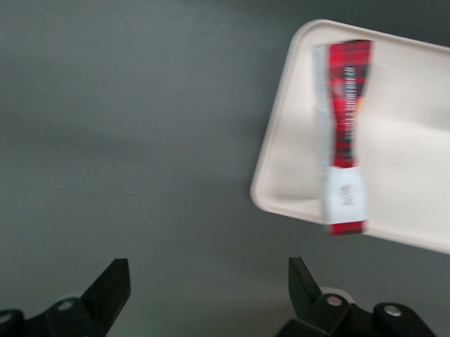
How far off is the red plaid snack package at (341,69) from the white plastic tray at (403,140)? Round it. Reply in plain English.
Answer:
About 15 centimetres, straight-line.
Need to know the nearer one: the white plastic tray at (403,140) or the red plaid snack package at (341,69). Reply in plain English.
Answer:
The red plaid snack package is nearer the lens.
